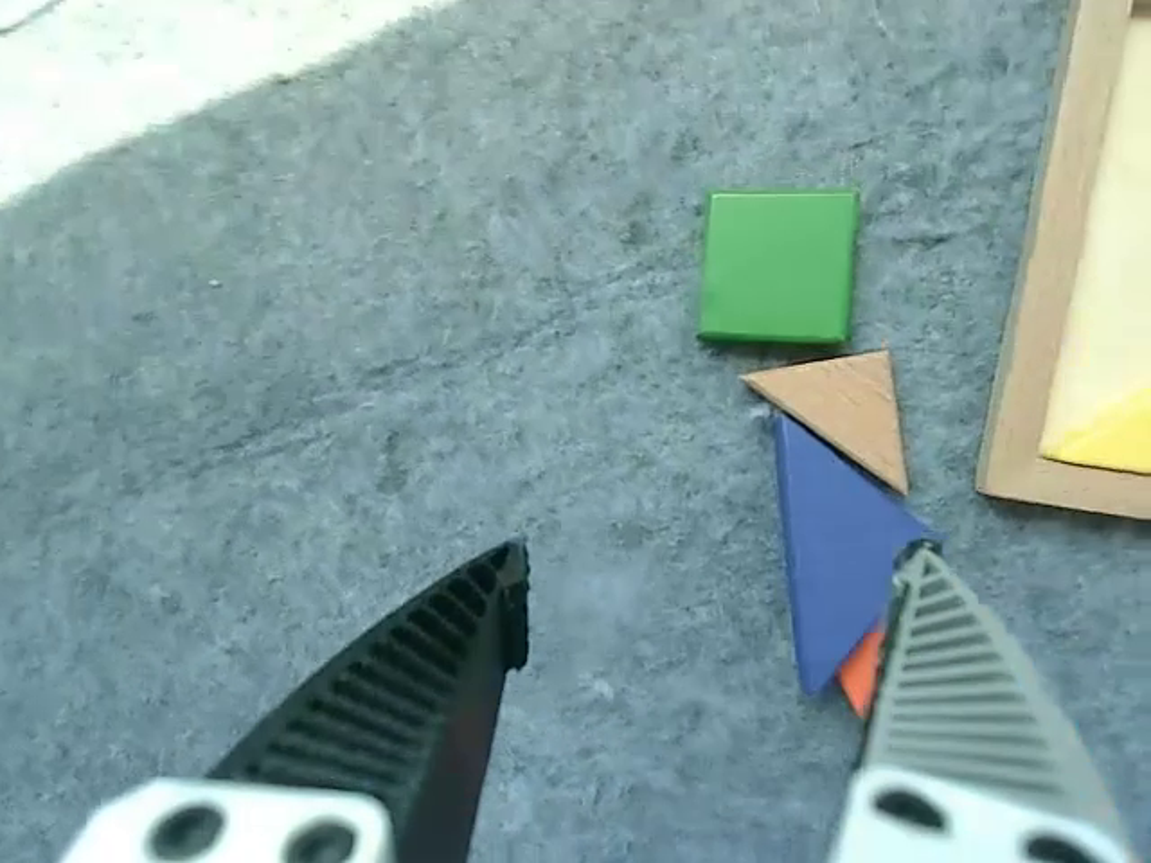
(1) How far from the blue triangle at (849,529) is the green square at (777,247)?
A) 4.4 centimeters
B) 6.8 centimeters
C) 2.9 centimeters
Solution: B
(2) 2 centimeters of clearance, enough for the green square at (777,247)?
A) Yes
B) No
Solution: B
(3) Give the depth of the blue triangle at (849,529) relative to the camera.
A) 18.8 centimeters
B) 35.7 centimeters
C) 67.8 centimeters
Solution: A
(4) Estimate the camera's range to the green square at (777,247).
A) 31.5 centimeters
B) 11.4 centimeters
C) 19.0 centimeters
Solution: C
